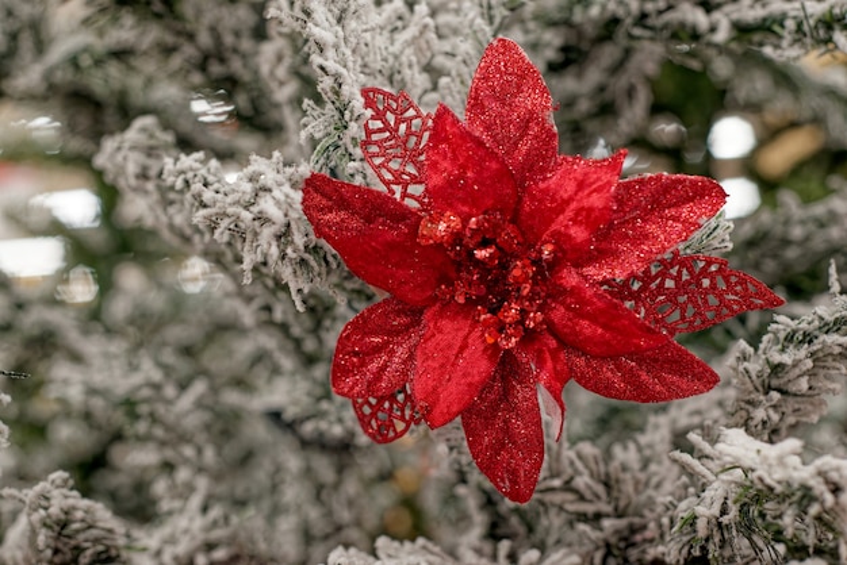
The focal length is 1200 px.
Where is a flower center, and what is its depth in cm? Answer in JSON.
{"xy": [493, 272], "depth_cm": 39.4}
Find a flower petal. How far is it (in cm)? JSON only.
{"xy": [376, 238], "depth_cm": 38.8}
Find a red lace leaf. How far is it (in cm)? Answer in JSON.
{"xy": [692, 292], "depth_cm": 39.5}
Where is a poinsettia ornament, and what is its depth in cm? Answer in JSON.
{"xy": [514, 271], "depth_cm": 38.5}
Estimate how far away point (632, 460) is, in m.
0.47
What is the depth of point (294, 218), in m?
0.40
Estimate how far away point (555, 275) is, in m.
0.39
